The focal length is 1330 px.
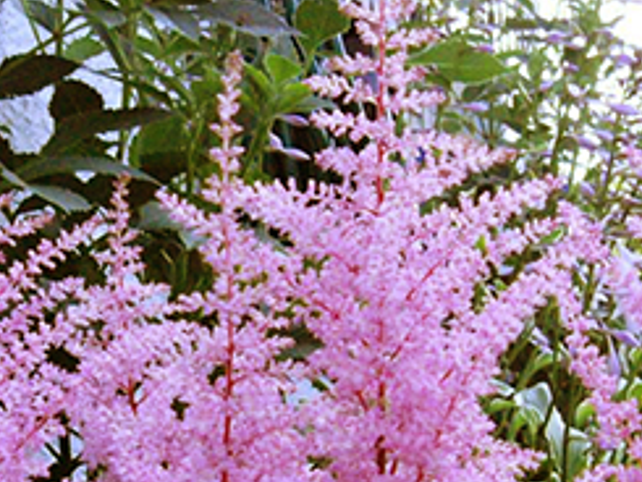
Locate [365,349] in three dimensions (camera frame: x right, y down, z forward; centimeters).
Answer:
(3, 6, 76)

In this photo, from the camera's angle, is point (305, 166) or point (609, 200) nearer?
point (609, 200)

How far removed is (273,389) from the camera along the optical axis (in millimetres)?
761

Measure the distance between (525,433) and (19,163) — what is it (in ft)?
3.75

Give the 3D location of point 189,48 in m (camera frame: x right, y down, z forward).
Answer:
(-0.14, -0.21, 1.53)

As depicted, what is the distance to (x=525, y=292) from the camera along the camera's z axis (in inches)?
32.3

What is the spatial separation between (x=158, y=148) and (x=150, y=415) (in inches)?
36.5

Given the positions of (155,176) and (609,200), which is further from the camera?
(609,200)

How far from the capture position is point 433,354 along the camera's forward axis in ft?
2.47

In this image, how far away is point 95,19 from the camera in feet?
4.73

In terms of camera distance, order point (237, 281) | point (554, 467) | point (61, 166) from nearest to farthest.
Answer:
point (237, 281) → point (61, 166) → point (554, 467)

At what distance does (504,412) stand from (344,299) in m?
1.41

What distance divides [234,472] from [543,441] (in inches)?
57.1

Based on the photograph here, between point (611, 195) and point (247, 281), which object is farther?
point (611, 195)

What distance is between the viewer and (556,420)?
6.53 ft

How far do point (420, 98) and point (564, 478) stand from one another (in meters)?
1.06

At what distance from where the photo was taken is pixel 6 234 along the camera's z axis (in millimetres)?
992

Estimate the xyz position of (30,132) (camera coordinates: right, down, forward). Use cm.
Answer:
(-41, -15, 196)

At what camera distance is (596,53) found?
7.81 ft

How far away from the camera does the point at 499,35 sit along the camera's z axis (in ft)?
9.49

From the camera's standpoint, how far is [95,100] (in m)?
1.43

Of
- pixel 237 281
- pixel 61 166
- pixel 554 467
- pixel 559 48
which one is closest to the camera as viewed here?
pixel 237 281

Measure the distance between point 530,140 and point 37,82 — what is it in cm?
132
